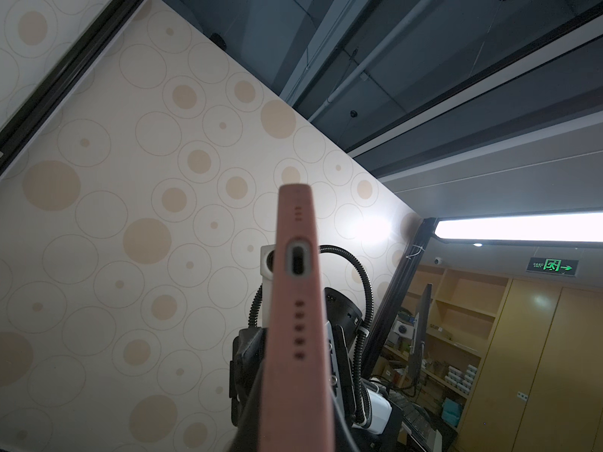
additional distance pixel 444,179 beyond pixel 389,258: 63.4 inches
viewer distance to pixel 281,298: 2.8 inches
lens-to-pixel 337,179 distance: 31.0 inches
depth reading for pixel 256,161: 27.5 inches
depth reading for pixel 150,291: 23.5 inches
